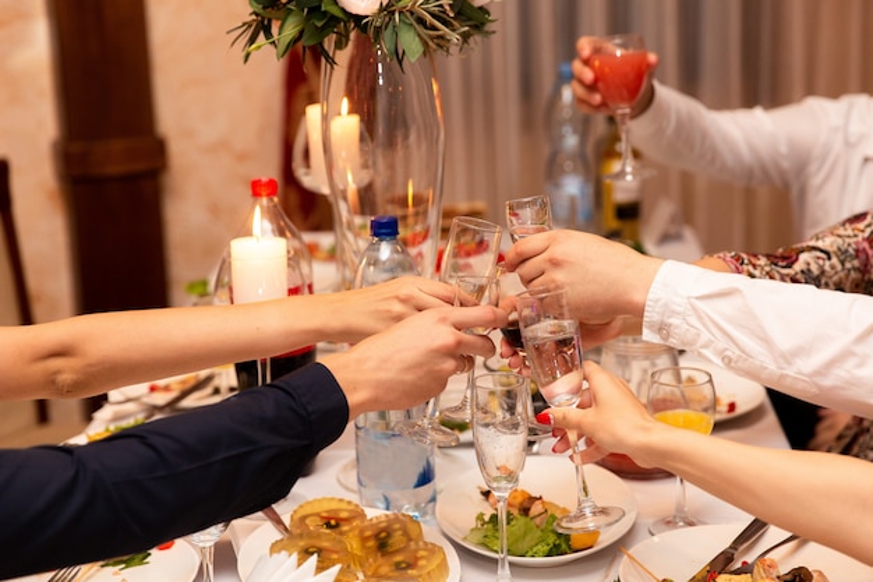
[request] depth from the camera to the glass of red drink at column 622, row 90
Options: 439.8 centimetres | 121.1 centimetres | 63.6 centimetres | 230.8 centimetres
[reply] 230.8 centimetres
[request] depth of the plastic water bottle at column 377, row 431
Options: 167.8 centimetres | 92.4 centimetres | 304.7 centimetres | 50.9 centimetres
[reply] 167.8 centimetres
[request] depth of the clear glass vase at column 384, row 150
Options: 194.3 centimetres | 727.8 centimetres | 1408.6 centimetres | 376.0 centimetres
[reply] 194.3 centimetres
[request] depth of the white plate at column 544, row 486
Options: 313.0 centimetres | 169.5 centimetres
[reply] 169.5 centimetres
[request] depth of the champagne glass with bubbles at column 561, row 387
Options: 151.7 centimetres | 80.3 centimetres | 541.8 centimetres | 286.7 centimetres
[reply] 151.7 centimetres
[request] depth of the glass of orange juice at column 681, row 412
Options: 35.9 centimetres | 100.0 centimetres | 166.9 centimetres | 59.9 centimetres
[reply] 166.9 centimetres
